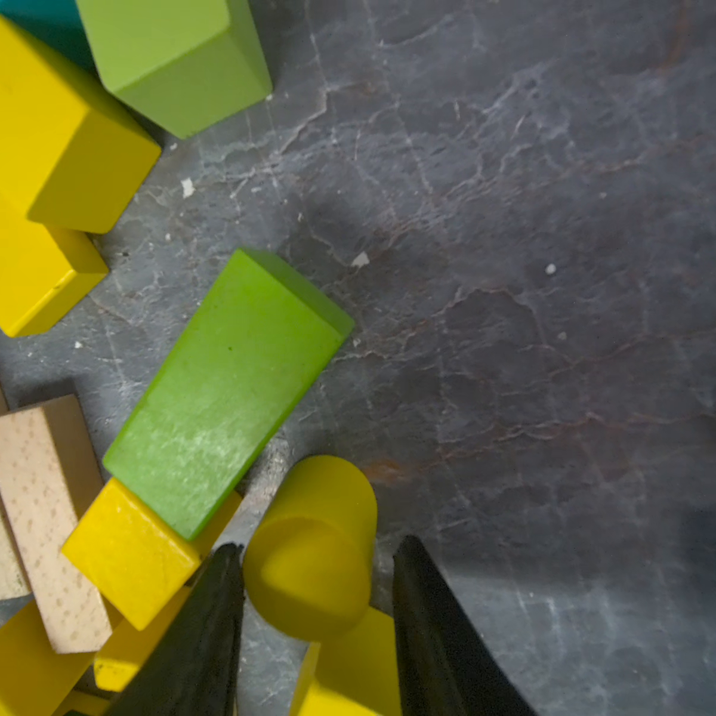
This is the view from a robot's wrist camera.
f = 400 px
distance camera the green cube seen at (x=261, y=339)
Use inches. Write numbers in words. Three inches.
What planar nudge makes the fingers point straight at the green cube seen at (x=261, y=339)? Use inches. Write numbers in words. Zero inches left, two inches up.
